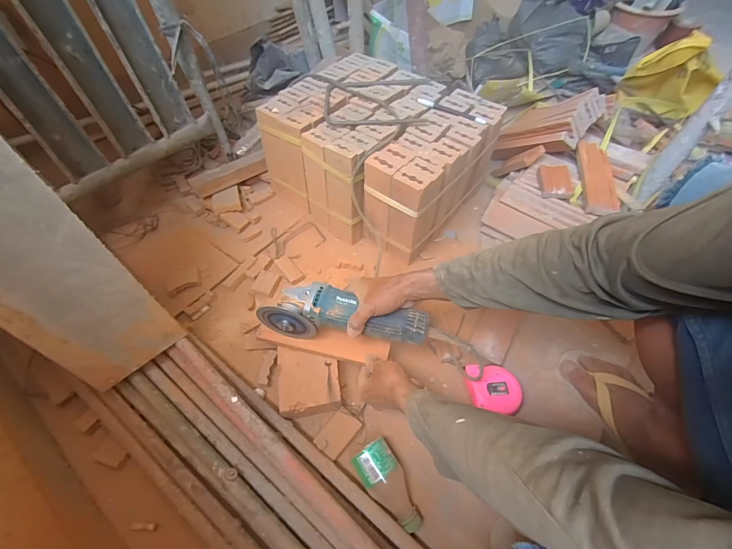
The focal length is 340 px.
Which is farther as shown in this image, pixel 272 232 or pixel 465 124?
pixel 272 232

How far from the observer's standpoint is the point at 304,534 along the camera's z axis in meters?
0.459

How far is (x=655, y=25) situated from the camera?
124.3 cm

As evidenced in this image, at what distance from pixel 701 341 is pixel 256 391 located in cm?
59.9

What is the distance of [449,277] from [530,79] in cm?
97.5

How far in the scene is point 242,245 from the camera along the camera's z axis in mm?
777

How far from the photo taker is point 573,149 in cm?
80.0

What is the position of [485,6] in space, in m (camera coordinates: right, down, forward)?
(0.436, -0.979, 1.236)

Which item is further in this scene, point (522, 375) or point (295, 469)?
point (522, 375)

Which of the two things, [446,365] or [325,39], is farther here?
[325,39]

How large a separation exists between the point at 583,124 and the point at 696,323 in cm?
62.8

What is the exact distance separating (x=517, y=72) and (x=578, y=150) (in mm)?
503

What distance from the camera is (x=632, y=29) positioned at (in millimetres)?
1246

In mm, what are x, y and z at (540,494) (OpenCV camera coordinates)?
(125, 158, 242)

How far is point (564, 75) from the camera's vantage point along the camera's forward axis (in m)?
1.132

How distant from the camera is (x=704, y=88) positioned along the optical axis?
0.873m

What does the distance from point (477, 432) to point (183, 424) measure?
451 mm

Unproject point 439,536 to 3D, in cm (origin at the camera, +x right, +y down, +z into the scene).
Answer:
(10.6, 37.8, 48.9)

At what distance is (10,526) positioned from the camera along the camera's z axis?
1.177 feet

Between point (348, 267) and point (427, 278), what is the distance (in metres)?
0.296

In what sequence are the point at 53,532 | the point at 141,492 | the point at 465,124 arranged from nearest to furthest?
the point at 53,532
the point at 141,492
the point at 465,124

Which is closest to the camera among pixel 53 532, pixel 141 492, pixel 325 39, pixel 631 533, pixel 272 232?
pixel 631 533

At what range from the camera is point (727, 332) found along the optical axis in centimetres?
33.4
